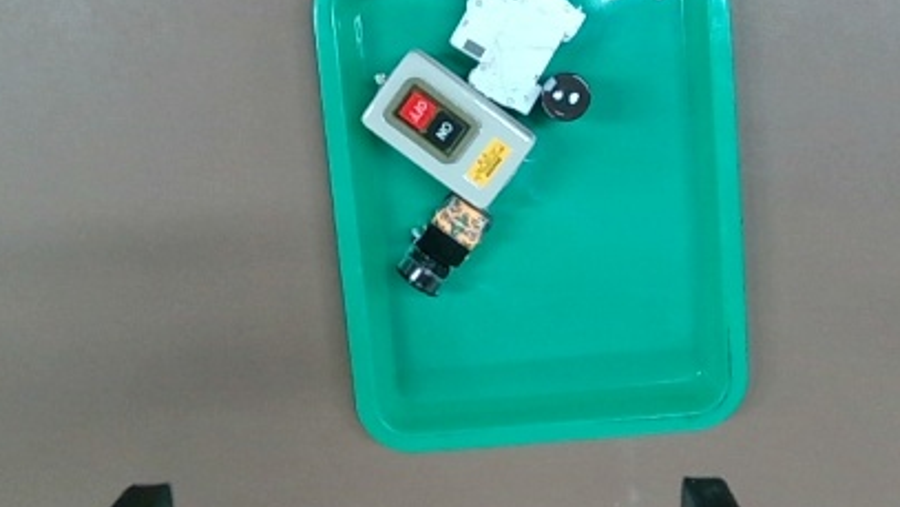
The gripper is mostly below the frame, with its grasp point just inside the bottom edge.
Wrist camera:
How much do I need to move up or down, in my own frame, to center the gripper on the grey switch box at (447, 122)?

up 6.1 centimetres

How far is the green tray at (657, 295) displaced sideways from the gripper fingers?

right 12.8 centimetres

If the gripper moves 29 centimetres in the direction it points, is it still short of the green tray, or not?

yes

The grey switch box — how far ahead of the fingertips along the approach axis?

roughly 37.2 centimetres

